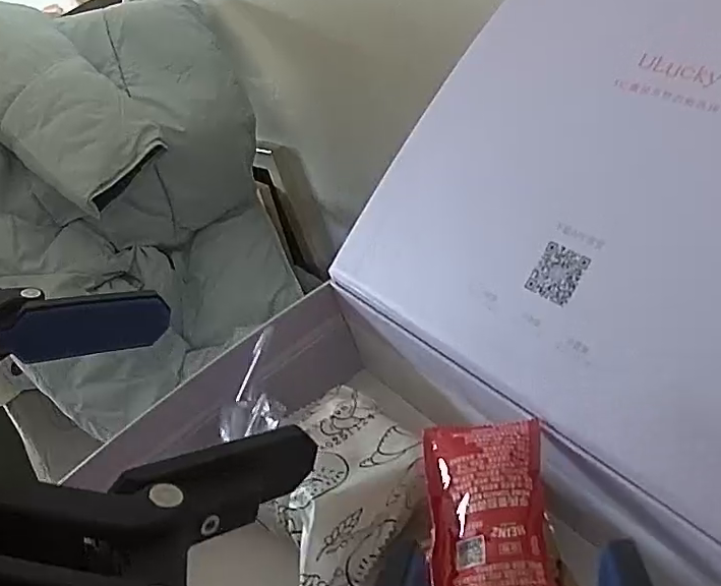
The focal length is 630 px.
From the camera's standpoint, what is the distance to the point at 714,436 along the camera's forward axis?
14.9cm

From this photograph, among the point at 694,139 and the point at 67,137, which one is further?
the point at 67,137

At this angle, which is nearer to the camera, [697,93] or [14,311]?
[14,311]

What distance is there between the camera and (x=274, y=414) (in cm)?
24.8

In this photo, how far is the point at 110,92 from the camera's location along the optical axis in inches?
27.09

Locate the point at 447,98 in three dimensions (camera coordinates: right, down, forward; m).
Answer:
(0.036, -0.090, 0.277)

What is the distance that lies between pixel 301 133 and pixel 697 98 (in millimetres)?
652

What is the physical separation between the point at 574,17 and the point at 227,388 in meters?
0.22

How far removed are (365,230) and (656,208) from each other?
0.13 meters

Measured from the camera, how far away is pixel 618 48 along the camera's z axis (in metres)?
0.22

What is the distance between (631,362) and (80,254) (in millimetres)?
673

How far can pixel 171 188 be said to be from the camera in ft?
2.49

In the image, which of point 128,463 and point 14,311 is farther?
point 128,463

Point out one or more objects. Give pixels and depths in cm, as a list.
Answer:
- red sauce packet [491, 545]: 15.9 cm

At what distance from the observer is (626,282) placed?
18.4 centimetres

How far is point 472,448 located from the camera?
0.611 feet

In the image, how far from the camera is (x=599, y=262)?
19.3 cm

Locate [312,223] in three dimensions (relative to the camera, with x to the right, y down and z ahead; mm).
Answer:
(-72, -102, 915)
